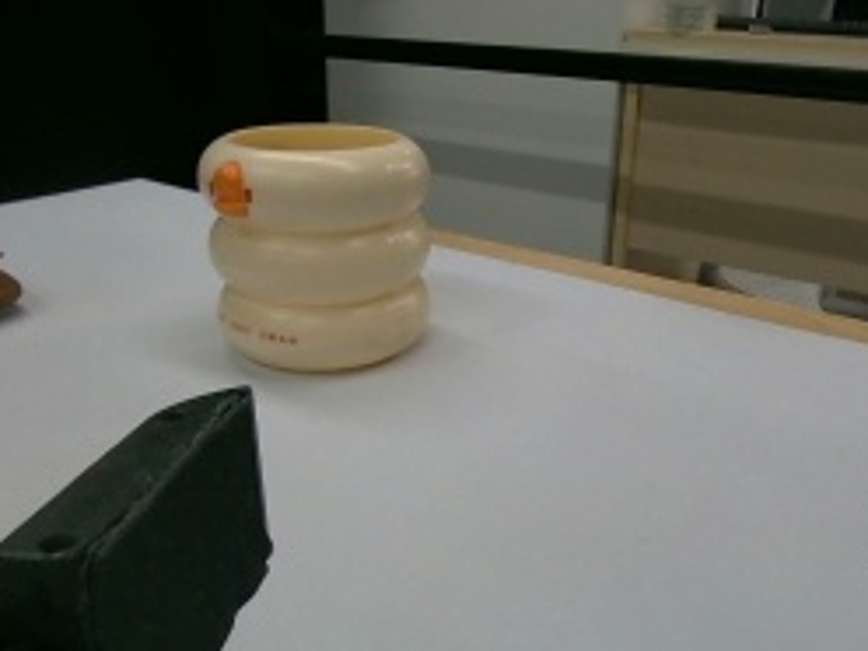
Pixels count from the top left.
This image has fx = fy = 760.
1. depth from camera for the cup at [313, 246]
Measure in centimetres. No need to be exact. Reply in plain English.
The estimated depth of the cup at [313, 246] from the camera is 32 centimetres.
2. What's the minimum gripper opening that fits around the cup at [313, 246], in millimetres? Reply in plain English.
The width of the cup at [313, 246] is 96 millimetres.
